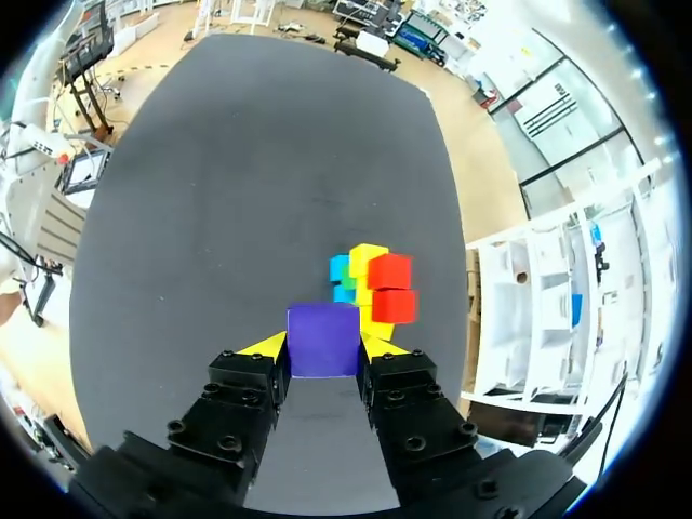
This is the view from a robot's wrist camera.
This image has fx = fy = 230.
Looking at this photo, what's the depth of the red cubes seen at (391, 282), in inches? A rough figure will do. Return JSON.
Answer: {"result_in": 8}
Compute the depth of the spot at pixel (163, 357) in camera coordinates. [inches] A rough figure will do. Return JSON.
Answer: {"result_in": 8}
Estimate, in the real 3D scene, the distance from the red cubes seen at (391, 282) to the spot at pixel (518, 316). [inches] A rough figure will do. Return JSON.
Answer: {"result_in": 70}
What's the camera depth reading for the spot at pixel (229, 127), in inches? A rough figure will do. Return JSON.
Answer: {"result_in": 12}
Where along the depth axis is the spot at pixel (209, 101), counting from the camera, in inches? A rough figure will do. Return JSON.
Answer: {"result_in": 11}
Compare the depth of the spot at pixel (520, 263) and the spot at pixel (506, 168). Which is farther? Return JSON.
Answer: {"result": "spot at pixel (506, 168)"}
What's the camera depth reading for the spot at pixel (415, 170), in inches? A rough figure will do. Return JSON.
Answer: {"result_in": 16}
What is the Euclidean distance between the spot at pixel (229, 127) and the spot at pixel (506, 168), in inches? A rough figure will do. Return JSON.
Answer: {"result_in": 118}
